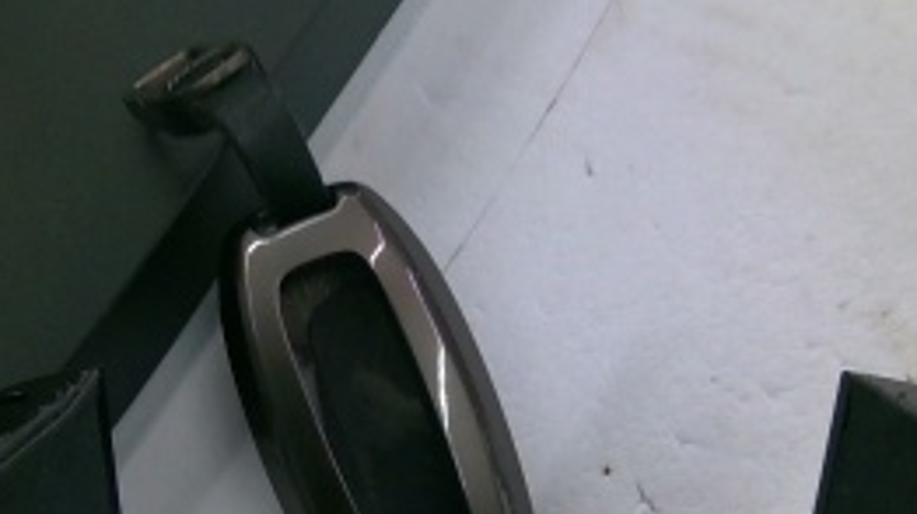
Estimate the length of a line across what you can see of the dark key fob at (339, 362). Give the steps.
Physical size ≈ 4.0 cm
Edges: (243, 401), (460, 314)
Size in the image = √((460 − 243)² + (401 − 314)²) = 234 px
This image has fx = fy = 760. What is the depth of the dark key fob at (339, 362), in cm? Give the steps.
Depth = focal length × physical size / size in the image = 760 × 4.0 / 234 = 13.0 cm
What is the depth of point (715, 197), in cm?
15.6
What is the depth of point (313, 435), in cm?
12.5
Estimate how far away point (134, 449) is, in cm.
14.7
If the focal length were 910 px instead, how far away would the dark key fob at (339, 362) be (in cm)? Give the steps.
Depth = focal length × physical size / size in the image = 910 × 4.0 / 234 = 15.6 cm
